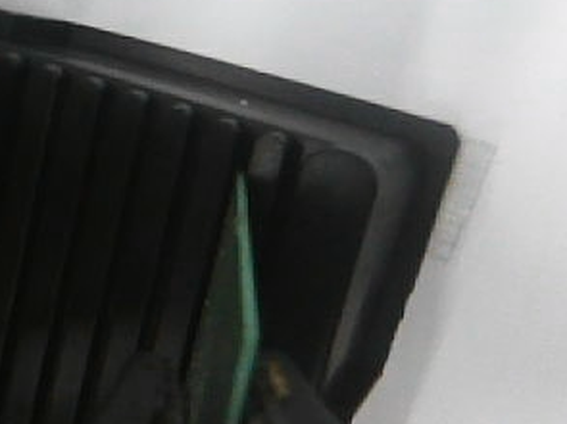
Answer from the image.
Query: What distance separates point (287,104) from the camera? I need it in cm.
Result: 19.7 cm
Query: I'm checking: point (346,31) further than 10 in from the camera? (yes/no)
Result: no
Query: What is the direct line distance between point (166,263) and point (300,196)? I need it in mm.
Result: 30 mm
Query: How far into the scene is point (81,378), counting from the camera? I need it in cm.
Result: 18.0 cm
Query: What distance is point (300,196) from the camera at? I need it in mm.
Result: 163 mm
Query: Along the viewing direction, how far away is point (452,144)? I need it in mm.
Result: 189 mm
